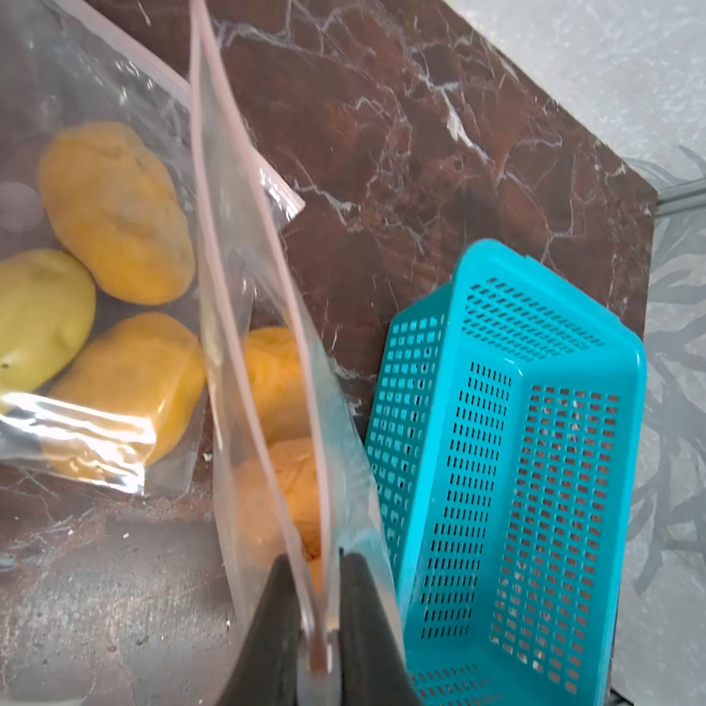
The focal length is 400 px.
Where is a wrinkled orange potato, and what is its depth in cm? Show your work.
Position in the image: (129, 390)
Opposite edges: (74, 362), (176, 443)
Size in the image = √((176 - 74)² + (443 - 362)²) = 130 px
True size ≈ 6.3 cm
Distance = focal length · true size / size in the image = 400 · 6.3 / 130 = 19.4 cm
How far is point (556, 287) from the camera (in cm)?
29.6
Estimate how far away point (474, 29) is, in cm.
40.2
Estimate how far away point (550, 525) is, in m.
0.387
